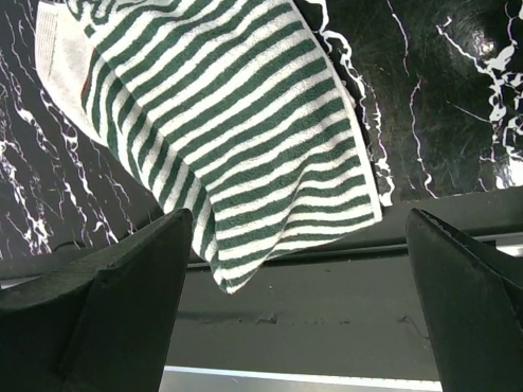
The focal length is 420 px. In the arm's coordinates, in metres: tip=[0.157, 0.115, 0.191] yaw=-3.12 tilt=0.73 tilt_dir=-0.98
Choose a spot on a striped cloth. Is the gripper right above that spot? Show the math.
Striped cloth: at (215, 95)
Where the gripper would land: (408, 131)
Gap right in the image ~ -0.149 m
Gap up in the image ~ 0.024 m
Image right, in the arm's axes = (cos(yaw), sin(yaw)) = (cos(-3.12), sin(-3.12)) = (-1.000, -0.022)
Image up, in the arm's axes = (-sin(yaw), cos(yaw)) = (0.022, -1.000)
Move = gap right * image right + gap up * image up = -0.149 * (-1.000, -0.022) + 0.024 * (0.022, -1.000) = (0.150, -0.021) m
New position = tip + move = (0.157, 0.115) + (0.150, -0.021) = (0.307, 0.094) m
Distance to move = sqrt(0.150**2 + (-0.021)**2) = 0.151 m
Lined up (within 0.02 m)? 0.151 >= 0.02, so no
